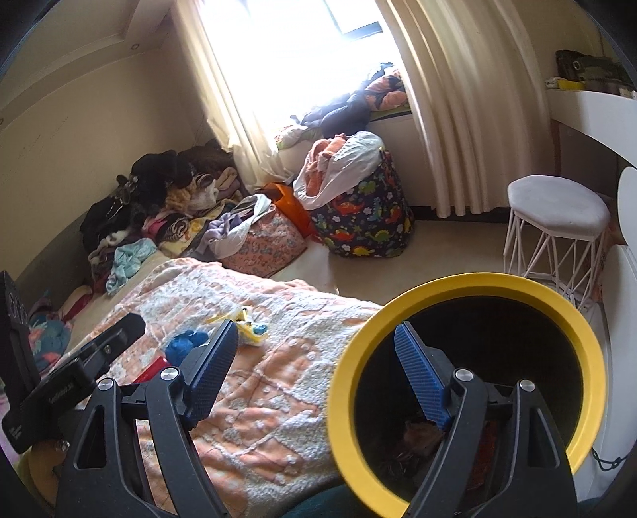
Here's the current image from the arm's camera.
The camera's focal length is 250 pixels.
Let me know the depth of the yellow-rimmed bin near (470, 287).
around 238 millimetres
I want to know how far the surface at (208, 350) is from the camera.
around 91 millimetres
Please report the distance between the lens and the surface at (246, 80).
around 1322 millimetres
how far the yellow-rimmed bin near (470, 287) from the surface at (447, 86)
around 974 millimetres
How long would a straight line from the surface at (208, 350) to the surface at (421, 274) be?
around 1067 millimetres
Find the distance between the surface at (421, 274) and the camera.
around 1026 millimetres
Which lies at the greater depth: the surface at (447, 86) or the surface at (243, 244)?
the surface at (243, 244)
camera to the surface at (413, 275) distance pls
around 1043 millimetres
